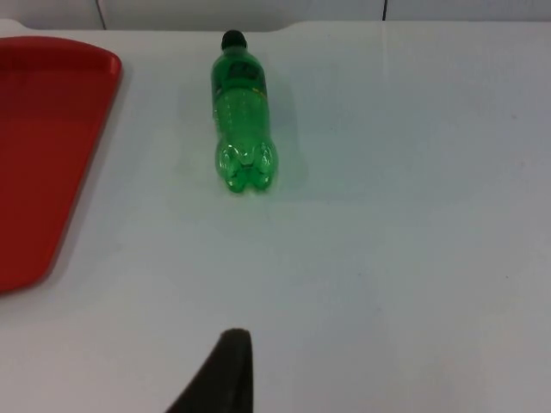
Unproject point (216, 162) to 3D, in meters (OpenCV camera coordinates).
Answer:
(-0.057, -0.058, 0.515)

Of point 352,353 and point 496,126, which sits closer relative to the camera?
point 352,353

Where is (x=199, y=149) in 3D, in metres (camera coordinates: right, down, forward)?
(-0.082, -0.079, 0.570)

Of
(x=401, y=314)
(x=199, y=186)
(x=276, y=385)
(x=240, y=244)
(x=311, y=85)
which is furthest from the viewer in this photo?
(x=311, y=85)

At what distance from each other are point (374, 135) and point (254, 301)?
0.243 m

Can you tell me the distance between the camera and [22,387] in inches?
15.90

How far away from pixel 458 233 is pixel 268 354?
0.208m

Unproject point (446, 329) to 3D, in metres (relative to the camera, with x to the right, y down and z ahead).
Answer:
(0.137, 0.086, 0.421)

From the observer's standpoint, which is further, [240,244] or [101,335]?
[240,244]

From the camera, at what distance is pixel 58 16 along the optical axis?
29.64 inches

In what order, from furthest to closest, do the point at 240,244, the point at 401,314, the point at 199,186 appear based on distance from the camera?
the point at 199,186 > the point at 240,244 > the point at 401,314

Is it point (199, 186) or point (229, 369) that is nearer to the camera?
point (229, 369)

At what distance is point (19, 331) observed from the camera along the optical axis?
1.428 ft

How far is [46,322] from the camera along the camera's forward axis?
1.444 feet

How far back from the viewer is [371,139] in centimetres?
56.8

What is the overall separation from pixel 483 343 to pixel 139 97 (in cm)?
46.2

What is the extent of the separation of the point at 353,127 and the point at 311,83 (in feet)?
0.312

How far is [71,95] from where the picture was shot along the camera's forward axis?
63.5 cm

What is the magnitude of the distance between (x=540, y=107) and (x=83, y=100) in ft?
1.724

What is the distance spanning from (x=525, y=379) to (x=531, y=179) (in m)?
0.215

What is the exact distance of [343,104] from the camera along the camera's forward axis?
0.609 meters

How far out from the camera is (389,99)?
612 mm

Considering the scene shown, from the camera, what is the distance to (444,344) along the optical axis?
41.2 cm
